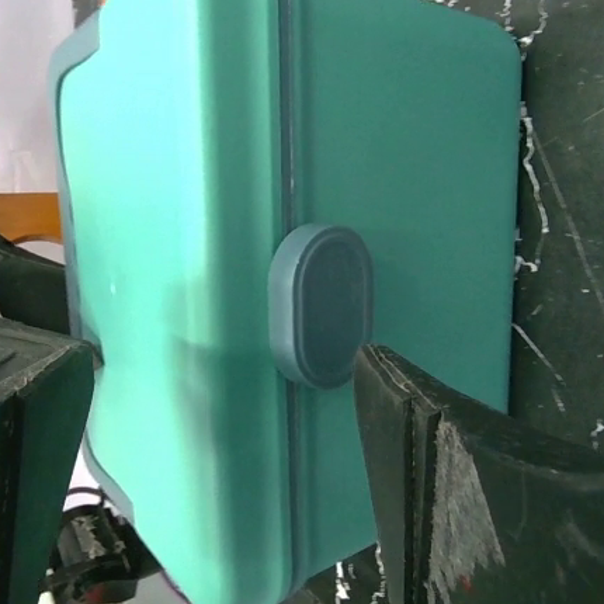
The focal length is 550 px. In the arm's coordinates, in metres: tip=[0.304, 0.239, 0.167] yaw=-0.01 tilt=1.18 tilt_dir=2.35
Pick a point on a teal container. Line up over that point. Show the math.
Teal container: at (290, 138)
Spot straight below the gripper: (252, 349)
Gap right in the image ≈ -0.006 m (as if seen from straight overhead; perspective puts the point's pixel right of the landing spot)
Gap up in the image ≈ 0.058 m
Image right, in the arm's axes = (cos(yaw), sin(yaw)) = (cos(-0.01), sin(-0.01)) = (1.000, -0.010)
Image up, in the arm's axes = (-sin(yaw), cos(yaw)) = (0.010, 1.000)
Move = gap right * image right + gap up * image up = -0.006 * (1.000, -0.010) + 0.058 * (0.010, 1.000) = (-0.005, 0.058) m
Goal = tip + move = (0.304, 0.239) + (-0.005, 0.058) = (0.299, 0.297) m
Distance to move = sqrt((-0.005)^2 + 0.058^2) = 0.058 m
Lined up to begin with (within 0.02 m)? 0.058 >= 0.02, so no
